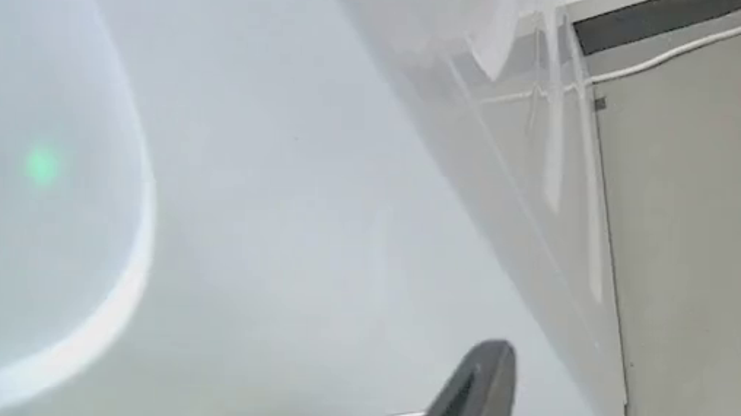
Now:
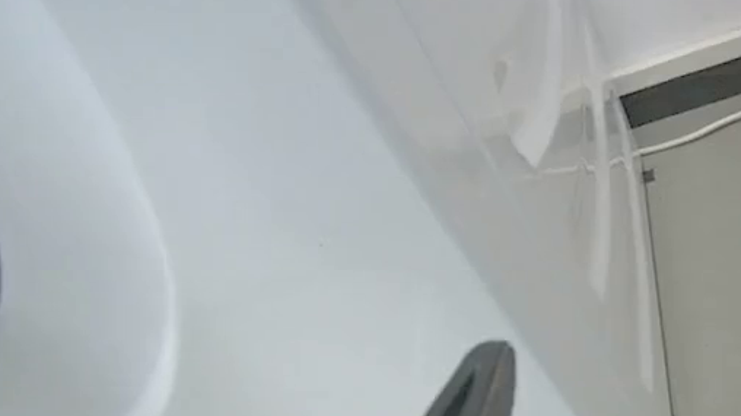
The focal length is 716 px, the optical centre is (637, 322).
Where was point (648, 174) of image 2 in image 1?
[599, 102]
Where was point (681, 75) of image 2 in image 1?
[633, 2]
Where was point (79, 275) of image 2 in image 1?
[53, 166]
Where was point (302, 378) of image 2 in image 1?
[273, 271]
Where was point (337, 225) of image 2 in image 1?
[312, 119]
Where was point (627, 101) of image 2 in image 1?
[580, 27]
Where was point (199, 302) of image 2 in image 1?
[176, 193]
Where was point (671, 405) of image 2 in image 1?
[619, 321]
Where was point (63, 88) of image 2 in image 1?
out of view
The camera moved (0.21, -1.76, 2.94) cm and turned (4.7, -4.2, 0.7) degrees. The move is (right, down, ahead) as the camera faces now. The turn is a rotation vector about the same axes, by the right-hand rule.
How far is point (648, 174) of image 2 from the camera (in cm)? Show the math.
In image 1: (599, 102)
Lens distortion: small
Corrected for the turn = (599, 102) rotated by (-4.7, 4.2, -0.7) degrees = (650, 165)
Shift in y = 165 - 174 = -9 px, too small to triangulate
Estimated depth ≈ 78.7 cm
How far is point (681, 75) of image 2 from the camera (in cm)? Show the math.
In image 1: (633, 2)
Lens distortion: small
Corrected for the turn = (633, 2) rotated by (-4.7, 4.2, -0.7) degrees = (681, 69)
Shift in y = 69 - 75 = -6 px, too small to triangulate
Estimated depth ≈ 79.0 cm
